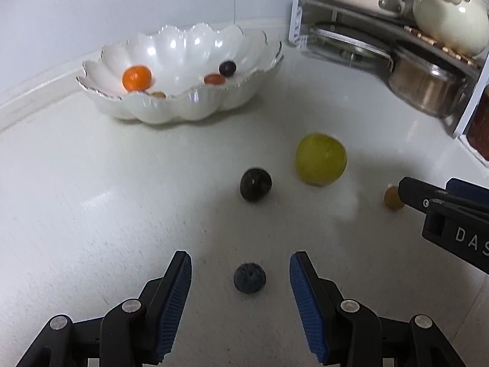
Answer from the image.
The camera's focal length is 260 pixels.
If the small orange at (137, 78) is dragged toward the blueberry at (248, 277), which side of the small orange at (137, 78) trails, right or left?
left

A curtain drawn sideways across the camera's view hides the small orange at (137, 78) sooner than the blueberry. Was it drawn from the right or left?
left

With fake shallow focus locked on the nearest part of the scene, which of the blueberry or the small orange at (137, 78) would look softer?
the small orange

